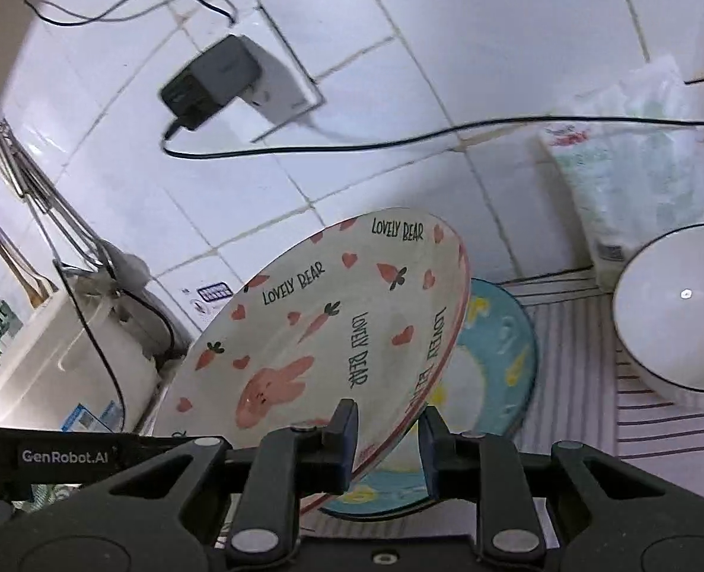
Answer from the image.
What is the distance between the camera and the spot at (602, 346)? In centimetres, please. About 26.0 centimetres.
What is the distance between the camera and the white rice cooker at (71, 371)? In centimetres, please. About 48.1 centimetres.
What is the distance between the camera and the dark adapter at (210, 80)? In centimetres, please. About 25.9 centimetres.
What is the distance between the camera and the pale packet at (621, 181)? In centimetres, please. About 22.8 centimetres.
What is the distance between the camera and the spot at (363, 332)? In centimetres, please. About 20.7 centimetres.
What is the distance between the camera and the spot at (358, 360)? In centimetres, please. About 19.5 centimetres.
